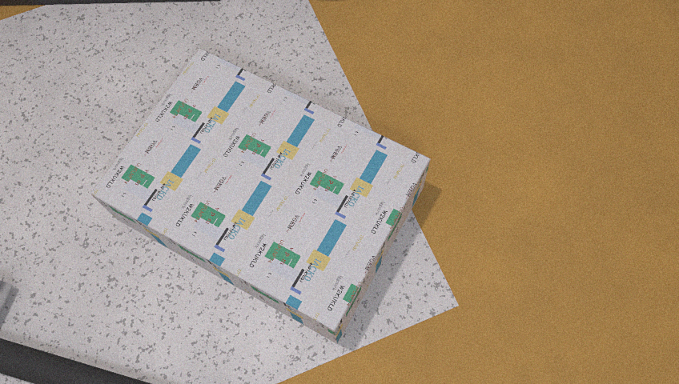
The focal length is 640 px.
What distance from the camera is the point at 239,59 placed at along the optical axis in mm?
624

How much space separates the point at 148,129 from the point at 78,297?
15.5cm

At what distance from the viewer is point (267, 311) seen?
1.737 feet

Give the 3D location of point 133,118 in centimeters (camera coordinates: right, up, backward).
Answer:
(-19.5, 6.9, -60.2)

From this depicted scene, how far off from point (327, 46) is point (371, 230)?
0.225m

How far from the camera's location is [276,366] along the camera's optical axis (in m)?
0.513

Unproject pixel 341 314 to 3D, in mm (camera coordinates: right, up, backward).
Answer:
(1, -89, -463)

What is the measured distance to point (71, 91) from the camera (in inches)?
24.21

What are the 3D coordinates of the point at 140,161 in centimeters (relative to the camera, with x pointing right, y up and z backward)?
(-16.1, 2.5, -51.4)

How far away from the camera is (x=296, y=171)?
0.507 metres

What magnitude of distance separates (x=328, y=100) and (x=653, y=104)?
30.4 centimetres

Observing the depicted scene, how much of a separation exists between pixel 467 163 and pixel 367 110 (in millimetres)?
105

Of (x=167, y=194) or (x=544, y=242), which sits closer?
(x=167, y=194)

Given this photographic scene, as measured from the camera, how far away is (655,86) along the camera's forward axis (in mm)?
601

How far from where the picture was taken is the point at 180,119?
0.528 metres

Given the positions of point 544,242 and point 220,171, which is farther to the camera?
point 544,242

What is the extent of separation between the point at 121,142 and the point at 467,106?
0.326 meters

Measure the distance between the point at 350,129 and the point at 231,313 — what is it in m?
0.182

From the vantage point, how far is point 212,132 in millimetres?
522

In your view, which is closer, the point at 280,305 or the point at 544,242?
the point at 280,305

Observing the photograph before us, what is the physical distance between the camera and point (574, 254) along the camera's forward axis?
541mm
